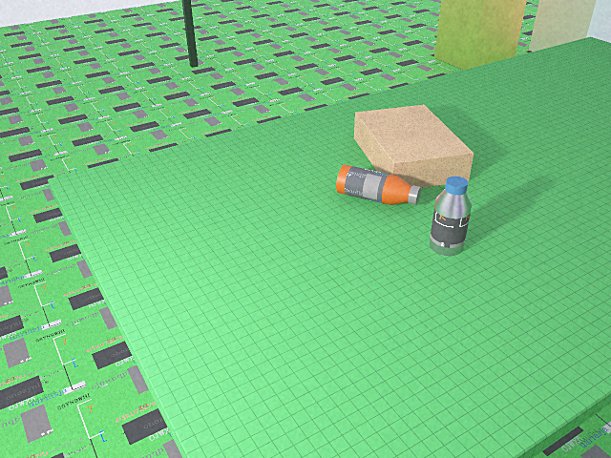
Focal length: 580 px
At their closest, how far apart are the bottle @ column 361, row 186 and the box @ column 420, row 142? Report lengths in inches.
~0.3 inches
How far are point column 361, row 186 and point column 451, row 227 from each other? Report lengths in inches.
~7.3 inches
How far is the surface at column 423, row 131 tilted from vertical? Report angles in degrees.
~90 degrees
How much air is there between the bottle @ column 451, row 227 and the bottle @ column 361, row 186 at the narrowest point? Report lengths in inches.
~2.7 inches
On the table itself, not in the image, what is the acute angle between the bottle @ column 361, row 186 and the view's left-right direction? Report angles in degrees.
~25 degrees
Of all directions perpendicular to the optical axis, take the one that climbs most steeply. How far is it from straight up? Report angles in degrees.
~36 degrees
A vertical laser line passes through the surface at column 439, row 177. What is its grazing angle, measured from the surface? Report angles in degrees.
~0 degrees
